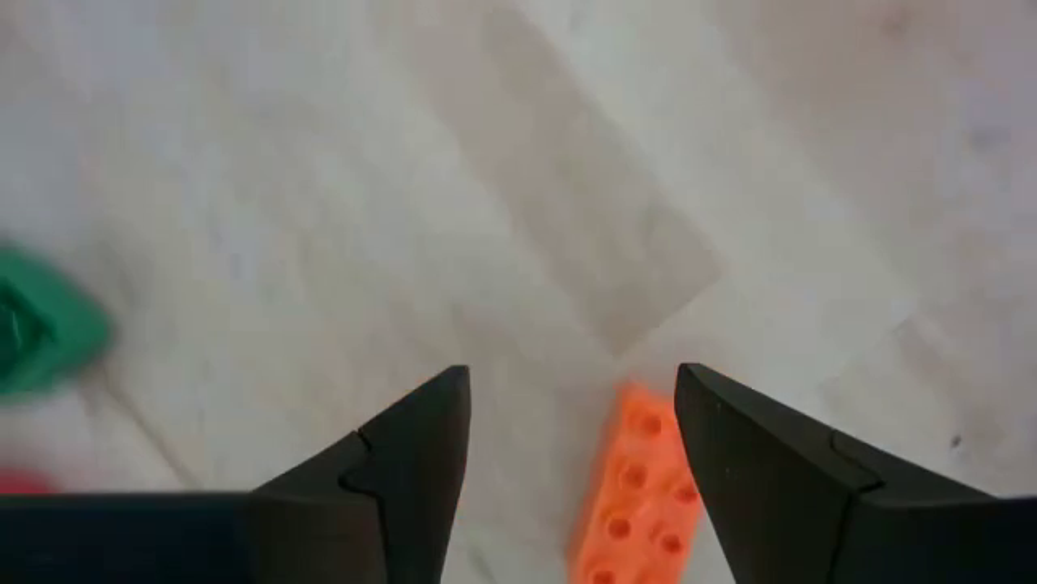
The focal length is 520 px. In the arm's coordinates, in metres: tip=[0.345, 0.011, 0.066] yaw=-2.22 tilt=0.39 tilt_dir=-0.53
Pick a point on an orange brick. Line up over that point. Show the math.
Orange brick: at (639, 487)
Spot straight below the gripper: (561, 356)
Gap right in the picture ≈ 0.024 m
Gap up in the picture ≈ -0.040 m
Picture right, in the arm's axes = (cos(yaw), sin(yaw)) = (cos(-2.22), sin(-2.22)) = (-0.605, -0.797)
Picture up, in the arm's axes = (-sin(yaw), cos(yaw)) = (0.797, -0.605)
Move = gap right × picture right + gap up × picture up = 0.024 × (-0.605, -0.797) + (-0.040) × (0.797, -0.605) = (-0.046, 0.005) m
Target = tip + move = (0.345, 0.011) + (-0.046, 0.005) = (0.299, 0.016) m
Distance to move = √((-0.046)² + 0.005²) = 0.046 m
Lined up before the move (within 0.02 m)? 0.046 ≥ 0.02, so no
